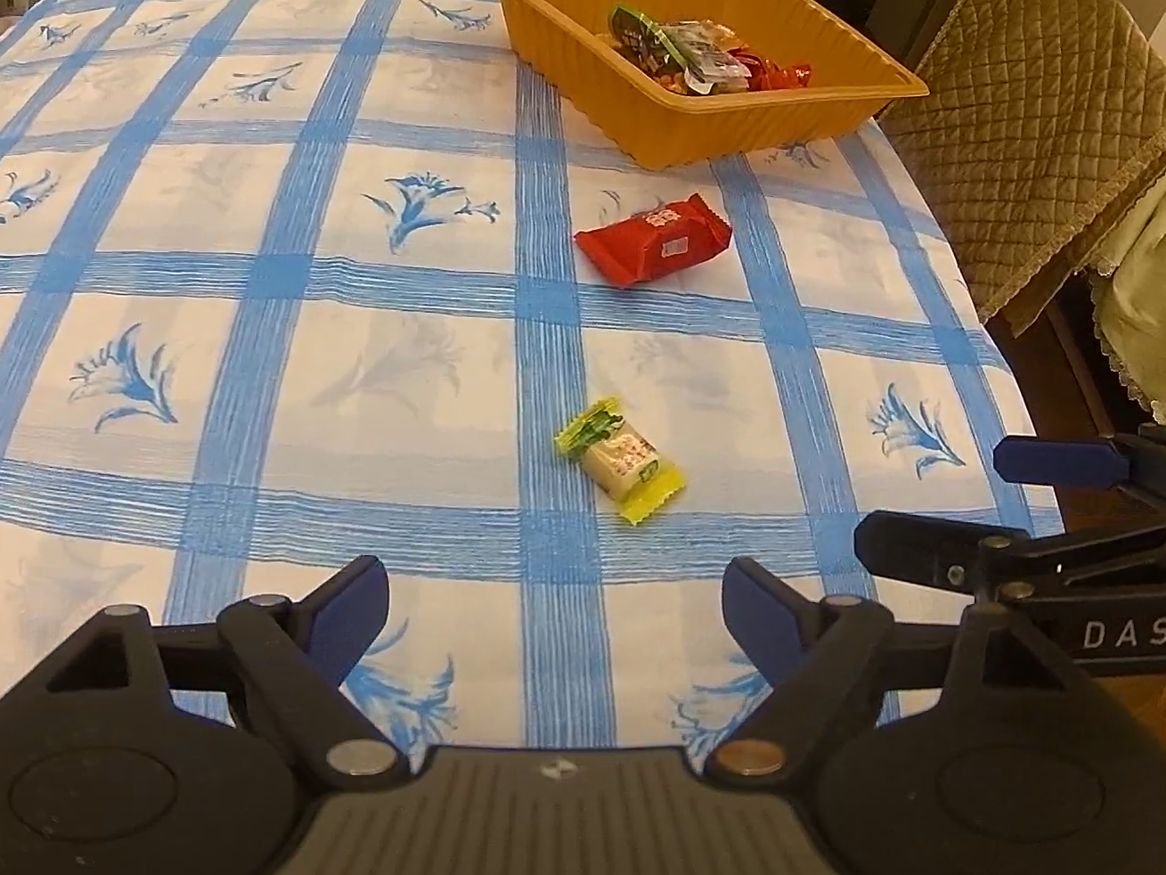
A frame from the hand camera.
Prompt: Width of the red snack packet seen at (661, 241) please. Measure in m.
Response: ~0.031 m

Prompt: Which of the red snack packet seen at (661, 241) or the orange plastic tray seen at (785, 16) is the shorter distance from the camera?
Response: the red snack packet

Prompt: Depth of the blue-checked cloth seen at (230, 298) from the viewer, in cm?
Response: ~26.4 cm

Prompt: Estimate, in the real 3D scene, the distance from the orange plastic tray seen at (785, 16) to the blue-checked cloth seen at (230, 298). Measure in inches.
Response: ~18.9 in

